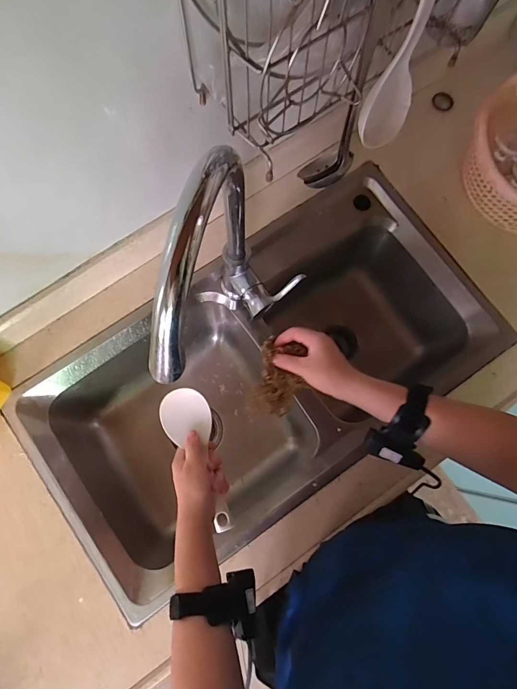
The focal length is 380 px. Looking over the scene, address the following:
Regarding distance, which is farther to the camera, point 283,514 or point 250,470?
point 250,470

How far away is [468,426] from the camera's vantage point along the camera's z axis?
15.84 inches

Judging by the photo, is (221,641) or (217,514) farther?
(217,514)

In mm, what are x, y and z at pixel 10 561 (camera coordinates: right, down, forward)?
(-363, 317, 509)

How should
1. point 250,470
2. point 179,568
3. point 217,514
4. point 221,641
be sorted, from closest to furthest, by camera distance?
point 221,641
point 179,568
point 217,514
point 250,470

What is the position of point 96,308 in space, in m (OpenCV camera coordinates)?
(-0.263, -0.055, 0.608)

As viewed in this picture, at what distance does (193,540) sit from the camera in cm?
40.9

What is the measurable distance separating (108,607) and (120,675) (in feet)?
0.288

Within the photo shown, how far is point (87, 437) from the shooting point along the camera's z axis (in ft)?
2.270

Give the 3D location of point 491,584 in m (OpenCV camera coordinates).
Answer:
(0.133, 0.138, 0.208)

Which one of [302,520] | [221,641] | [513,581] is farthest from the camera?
[302,520]

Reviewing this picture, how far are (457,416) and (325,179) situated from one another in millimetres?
343

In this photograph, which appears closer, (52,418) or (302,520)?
(302,520)

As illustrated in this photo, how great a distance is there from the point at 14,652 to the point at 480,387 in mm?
813

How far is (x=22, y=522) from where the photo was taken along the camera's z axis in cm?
52.3

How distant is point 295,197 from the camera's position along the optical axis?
0.669 meters

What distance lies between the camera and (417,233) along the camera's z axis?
67.2 centimetres

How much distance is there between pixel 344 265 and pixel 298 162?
21.2 cm

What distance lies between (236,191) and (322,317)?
45.0cm

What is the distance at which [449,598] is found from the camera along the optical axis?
0.701 feet

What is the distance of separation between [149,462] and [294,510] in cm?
32.7

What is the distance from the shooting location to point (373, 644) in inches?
8.88

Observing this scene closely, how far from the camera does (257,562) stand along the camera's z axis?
20.56 inches
